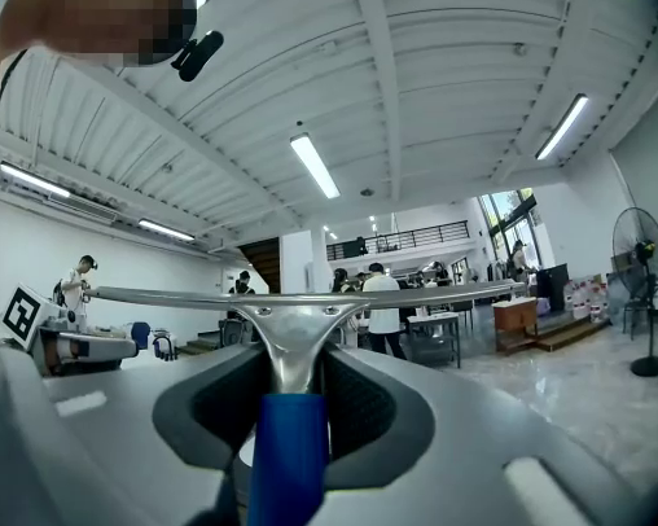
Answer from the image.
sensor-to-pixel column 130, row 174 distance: 1.74 metres
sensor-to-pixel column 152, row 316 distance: 3.63 metres
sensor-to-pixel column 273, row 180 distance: 2.63 metres
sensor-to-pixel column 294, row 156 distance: 2.19 metres
